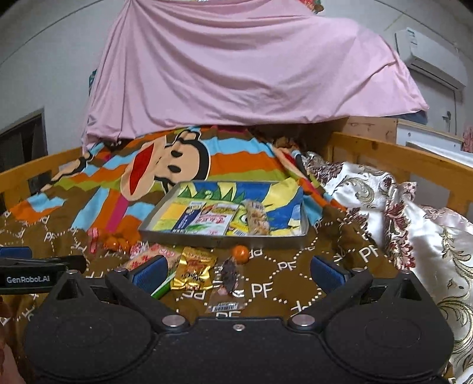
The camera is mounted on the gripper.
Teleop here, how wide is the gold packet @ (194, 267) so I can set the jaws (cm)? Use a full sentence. The real width of the gold packet @ (194, 267) is roughly 5.6 cm.
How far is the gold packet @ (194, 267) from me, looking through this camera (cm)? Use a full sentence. The gold packet @ (194, 267) lies at roughly 34.8 cm from the camera.
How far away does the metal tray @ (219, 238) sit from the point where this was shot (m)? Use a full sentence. The metal tray @ (219, 238) has a depth from the camera of 0.410 m.
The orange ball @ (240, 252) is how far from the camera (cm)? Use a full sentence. From the lens, the orange ball @ (240, 252) is about 37.6 cm away.
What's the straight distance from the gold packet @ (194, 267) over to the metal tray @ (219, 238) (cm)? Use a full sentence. distance from the gold packet @ (194, 267) to the metal tray @ (219, 238) is roughly 8.3 cm
